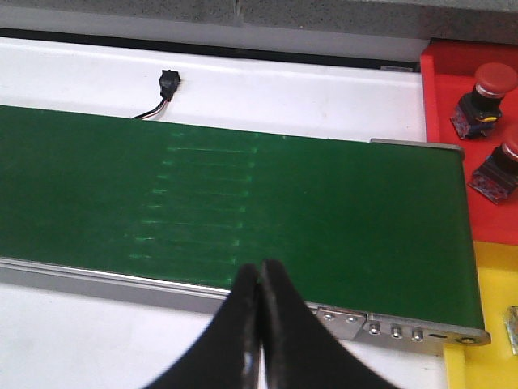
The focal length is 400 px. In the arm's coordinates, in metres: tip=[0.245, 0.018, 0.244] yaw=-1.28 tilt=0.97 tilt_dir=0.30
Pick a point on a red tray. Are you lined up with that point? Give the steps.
Red tray: at (450, 64)
Where the gripper would land if lowered straight down: (274, 387)
Error right in the picture ~ 0.216 m
Error up in the picture ~ 0.338 m
Picture right, in the arm's axes = (cos(yaw), sin(yaw)) = (cos(-1.28), sin(-1.28)) = (0.287, -0.958)
Picture up, in the arm's axes = (-sin(yaw), cos(yaw)) = (0.958, 0.287)
Move = error right * picture right + error up * picture up = 0.216 * (0.287, -0.958) + 0.338 * (0.958, 0.287) = (0.386, -0.110) m
New position = tip + move = (0.245, 0.018) + (0.386, -0.110) = (0.631, -0.092) m
Distance to move = sqrt(0.386**2 + (-0.110)**2) = 0.401 m
Lined up (within 0.02 m)? 0.401 >= 0.02, so no
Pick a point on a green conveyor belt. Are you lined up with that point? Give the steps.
Green conveyor belt: at (148, 198)
Where the gripper would land if lowered straight down: (274, 387)
Error right in the picture ~ -0.097 m
Error up in the picture ~ 0.139 m
Picture right, in the arm's axes = (cos(yaw), sin(yaw)) = (cos(-1.28), sin(-1.28)) = (0.287, -0.958)
Picture up, in the arm's axes = (-sin(yaw), cos(yaw)) = (0.958, 0.287)
Move = error right * picture right + error up * picture up = -0.097 * (0.287, -0.958) + 0.139 * (0.958, 0.287) = (0.105, 0.133) m
New position = tip + move = (0.245, 0.018) + (0.105, 0.133) = (0.350, 0.151) m
Distance to move = sqrt(0.105**2 + 0.133**2) = 0.169 m
Lined up (within 0.02 m)? 0.169 >= 0.02, so no
